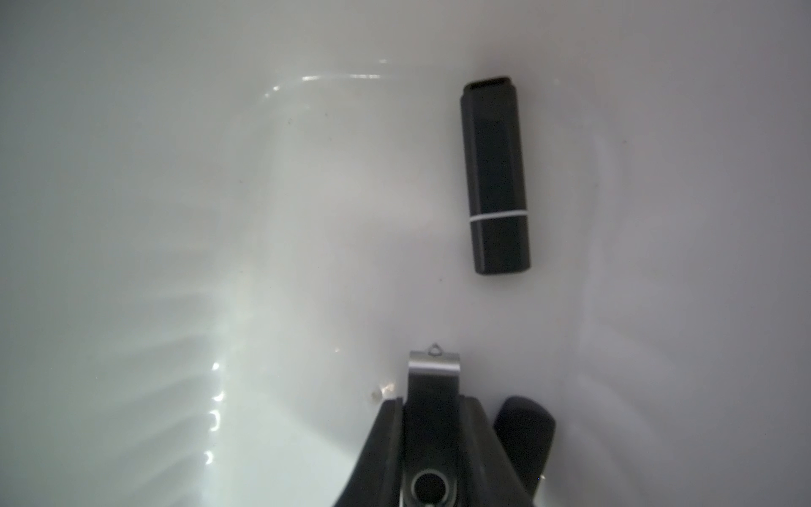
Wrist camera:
To line the gripper up with the black usb flash drive near (x=433, y=372), it should move 0.0cm right and 1.6cm up.
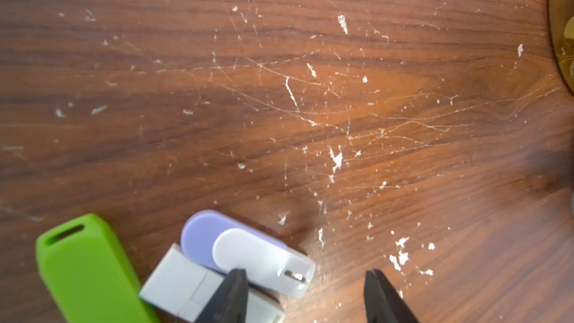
To line the gripper up with the white-and-lilac swivel drive near (x=253, y=254), it should move 2.2cm left and 0.1cm up.
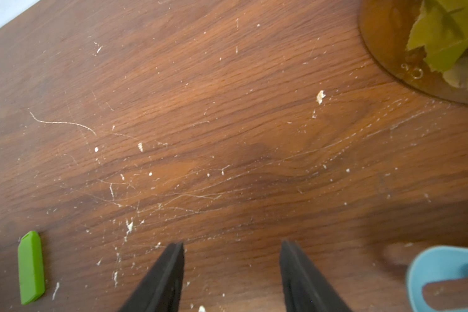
To line the gripper up with the amber vase near (x=432, y=29), it should move 11.2cm right and 8.5cm up.
